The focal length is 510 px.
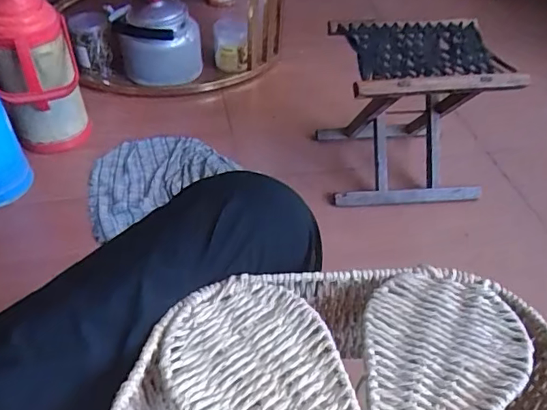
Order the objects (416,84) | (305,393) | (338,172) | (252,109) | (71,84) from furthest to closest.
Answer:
(252,109), (338,172), (71,84), (416,84), (305,393)

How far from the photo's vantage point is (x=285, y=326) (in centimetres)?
35.2

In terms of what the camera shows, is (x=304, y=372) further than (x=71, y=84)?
No

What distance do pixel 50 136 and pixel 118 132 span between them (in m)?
0.222

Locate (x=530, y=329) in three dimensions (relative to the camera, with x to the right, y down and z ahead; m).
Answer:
(0.186, 0.090, 0.371)

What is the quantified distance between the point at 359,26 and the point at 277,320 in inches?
34.21

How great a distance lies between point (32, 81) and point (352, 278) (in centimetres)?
87.8

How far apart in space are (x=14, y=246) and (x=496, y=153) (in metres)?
1.049

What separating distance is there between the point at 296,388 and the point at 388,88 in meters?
0.675

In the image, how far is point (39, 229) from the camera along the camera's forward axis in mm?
989

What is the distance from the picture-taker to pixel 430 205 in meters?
1.073

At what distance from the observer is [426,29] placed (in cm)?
106.3

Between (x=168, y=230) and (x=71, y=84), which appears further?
(x=71, y=84)

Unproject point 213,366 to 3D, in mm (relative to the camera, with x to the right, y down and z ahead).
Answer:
(-38, 102, 327)

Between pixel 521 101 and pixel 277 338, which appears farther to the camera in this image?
pixel 521 101

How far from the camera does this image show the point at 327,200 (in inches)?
42.35

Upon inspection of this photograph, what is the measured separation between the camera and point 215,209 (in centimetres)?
39.6

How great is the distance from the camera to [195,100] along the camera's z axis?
1.349 m

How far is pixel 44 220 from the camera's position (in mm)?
1013

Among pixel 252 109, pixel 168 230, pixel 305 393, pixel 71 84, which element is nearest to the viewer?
pixel 305 393

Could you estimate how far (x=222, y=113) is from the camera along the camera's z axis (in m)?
1.346

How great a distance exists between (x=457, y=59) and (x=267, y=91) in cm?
53.5

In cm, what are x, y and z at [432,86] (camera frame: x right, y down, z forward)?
(28.1, -21.0, 90.1)
